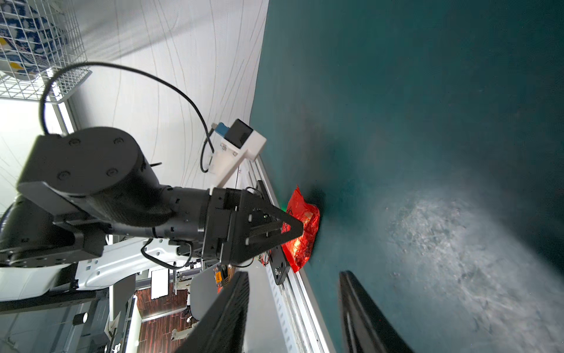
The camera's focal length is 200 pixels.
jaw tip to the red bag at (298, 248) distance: 6.3 inches.
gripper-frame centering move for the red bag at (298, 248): Right: 0.5 inches, then down: 4.1 inches.
